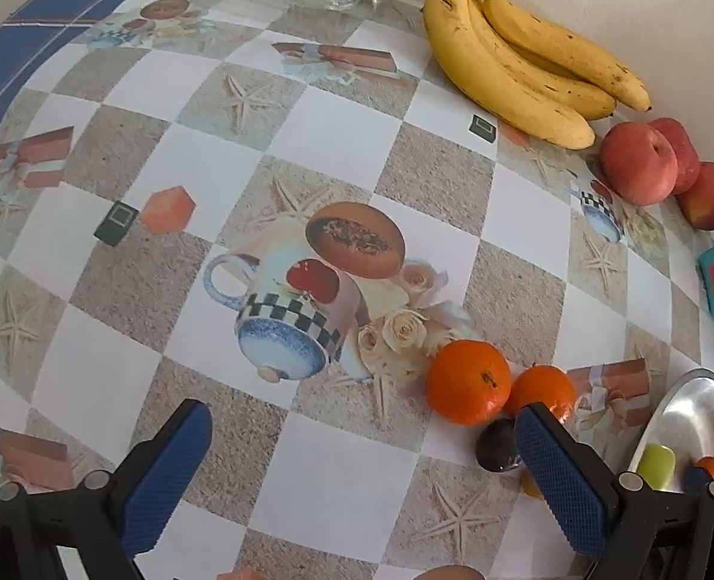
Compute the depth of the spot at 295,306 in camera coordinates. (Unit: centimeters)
approximately 17 cm

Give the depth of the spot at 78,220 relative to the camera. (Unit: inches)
approximately 6 in

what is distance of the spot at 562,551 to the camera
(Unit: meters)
approximately 0.16 m

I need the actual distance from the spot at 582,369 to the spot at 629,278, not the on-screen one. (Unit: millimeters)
approximately 94 mm

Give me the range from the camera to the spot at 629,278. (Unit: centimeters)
approximately 22 cm

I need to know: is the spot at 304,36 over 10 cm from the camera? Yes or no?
yes

